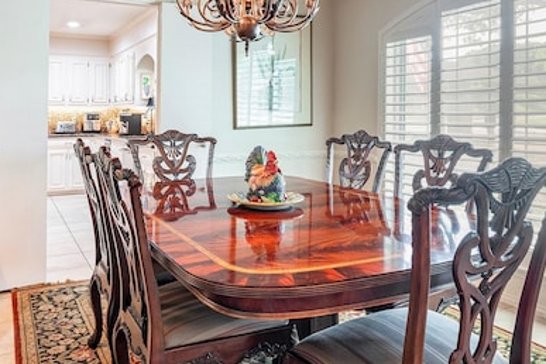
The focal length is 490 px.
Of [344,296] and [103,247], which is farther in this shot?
[103,247]

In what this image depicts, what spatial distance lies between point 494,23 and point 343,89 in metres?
1.76

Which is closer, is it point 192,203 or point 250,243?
point 250,243

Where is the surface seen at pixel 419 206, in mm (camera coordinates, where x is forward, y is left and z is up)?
(1113, -333, -54)

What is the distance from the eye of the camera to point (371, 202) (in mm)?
2414

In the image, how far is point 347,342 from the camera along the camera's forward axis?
1535 mm

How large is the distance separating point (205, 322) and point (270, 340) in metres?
0.24

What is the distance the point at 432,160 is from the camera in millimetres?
2725

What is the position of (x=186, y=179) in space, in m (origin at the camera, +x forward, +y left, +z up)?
(3.20, 0.56, 0.02)

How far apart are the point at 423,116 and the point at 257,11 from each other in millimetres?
1988

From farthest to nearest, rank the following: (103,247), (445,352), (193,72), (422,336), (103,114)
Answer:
(103,114), (193,72), (103,247), (445,352), (422,336)

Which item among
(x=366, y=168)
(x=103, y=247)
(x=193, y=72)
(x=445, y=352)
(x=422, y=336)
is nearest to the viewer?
(x=422, y=336)

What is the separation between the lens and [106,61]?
8.94 m

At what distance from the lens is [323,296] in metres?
1.32

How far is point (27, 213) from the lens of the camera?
3.61 meters

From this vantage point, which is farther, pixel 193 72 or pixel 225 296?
pixel 193 72

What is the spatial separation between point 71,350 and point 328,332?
163 centimetres

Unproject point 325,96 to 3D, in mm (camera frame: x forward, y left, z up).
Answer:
(4881, -527, 864)

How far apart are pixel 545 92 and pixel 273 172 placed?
1890mm

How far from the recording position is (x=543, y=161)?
3007 millimetres

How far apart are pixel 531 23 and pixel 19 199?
367cm

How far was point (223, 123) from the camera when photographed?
4.43m

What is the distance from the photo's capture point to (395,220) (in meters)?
2.02
